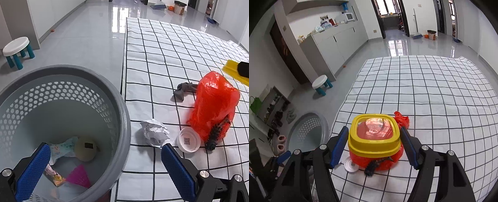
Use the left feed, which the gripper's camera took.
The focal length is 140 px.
The estimated depth of the red plastic bag located at [213, 105] from the camera is 170 mm.
Between the small white cap located at [189, 142] and pixel [55, 12], the one lying at greater depth is pixel [55, 12].
The depth of the crumpled paper located at [155, 132] is 175 mm.
The estimated distance from the red plastic bag located at [213, 105] to the grey perforated basket located at [124, 112] is 132 mm.
As the crow flies, the crumpled paper located at [155, 132] to the small white cap located at [189, 142] is 70 mm.
The camera's distance to the grey perforated basket located at [124, 112] comes out to 194 mm.
Measured from the camera, the closer of pixel [207, 126] and pixel [137, 46] is pixel [207, 126].
